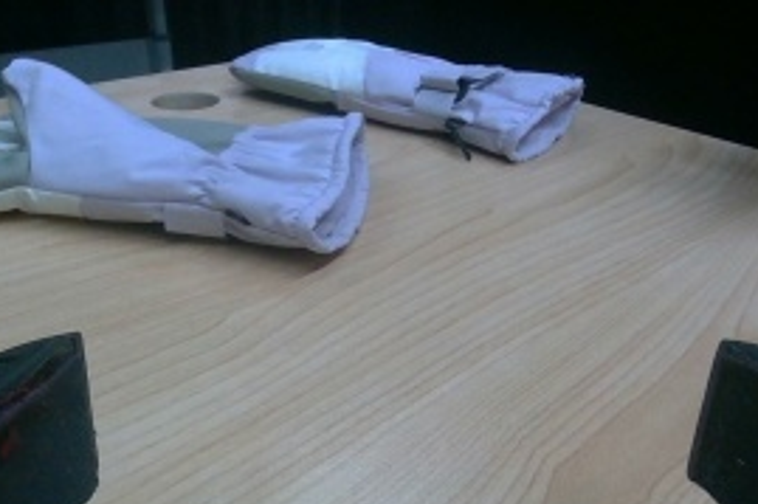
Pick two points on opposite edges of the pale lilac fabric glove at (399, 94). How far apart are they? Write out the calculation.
True size: about 24.2 cm
Edge pixels: (231, 66), (568, 123)
Apparent size = sqrt((568 - 231)^2 + (123 - 66)^2) = 342 px
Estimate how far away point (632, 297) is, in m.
0.248
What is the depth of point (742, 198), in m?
0.330
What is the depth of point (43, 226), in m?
0.283
